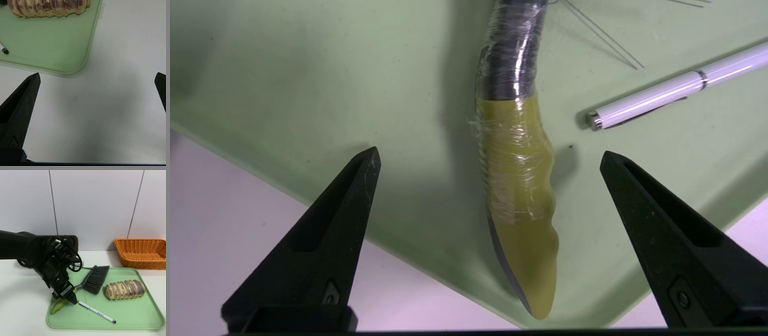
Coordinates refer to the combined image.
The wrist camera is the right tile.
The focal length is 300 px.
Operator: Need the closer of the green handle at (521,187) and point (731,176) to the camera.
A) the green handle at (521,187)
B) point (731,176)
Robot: A
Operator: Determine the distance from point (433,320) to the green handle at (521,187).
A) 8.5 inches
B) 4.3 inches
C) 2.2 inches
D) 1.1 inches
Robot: B
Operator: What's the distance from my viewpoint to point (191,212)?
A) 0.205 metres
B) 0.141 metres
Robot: B
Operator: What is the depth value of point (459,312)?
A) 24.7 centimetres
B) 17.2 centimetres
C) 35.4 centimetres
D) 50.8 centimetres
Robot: B
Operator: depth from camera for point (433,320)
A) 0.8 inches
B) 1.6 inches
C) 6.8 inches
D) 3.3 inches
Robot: C
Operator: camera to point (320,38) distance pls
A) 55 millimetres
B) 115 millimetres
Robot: B
